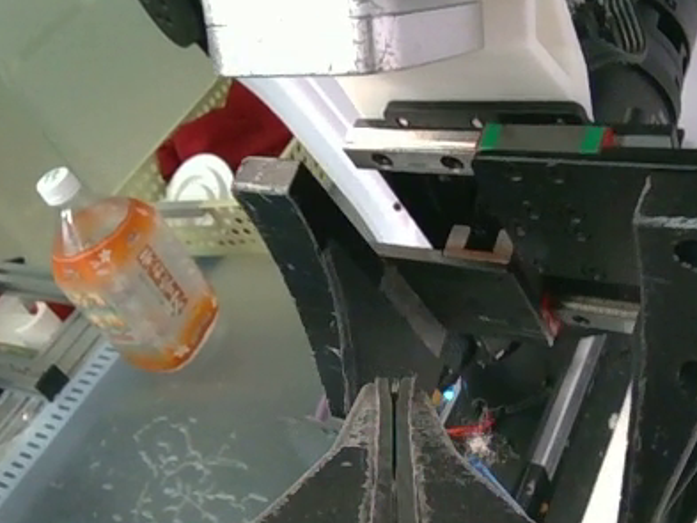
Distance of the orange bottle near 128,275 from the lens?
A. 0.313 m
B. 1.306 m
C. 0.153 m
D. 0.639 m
D
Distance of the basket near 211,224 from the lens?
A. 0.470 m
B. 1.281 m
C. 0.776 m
C
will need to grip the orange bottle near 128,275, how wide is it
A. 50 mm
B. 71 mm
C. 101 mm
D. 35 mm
C
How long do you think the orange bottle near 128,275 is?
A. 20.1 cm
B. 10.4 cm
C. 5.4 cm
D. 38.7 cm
A
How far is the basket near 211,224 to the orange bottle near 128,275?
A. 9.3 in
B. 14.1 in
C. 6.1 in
C
